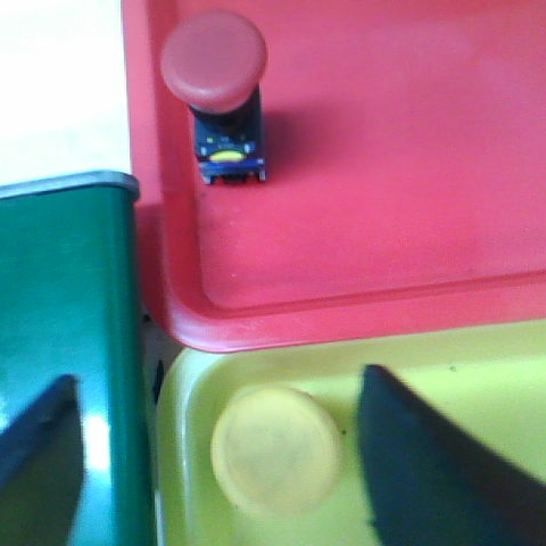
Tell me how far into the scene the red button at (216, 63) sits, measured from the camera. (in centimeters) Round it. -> 20
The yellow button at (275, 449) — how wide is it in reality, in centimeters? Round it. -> 4
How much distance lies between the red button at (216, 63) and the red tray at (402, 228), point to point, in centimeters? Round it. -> 11
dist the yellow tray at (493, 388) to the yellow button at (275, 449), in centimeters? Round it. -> 12
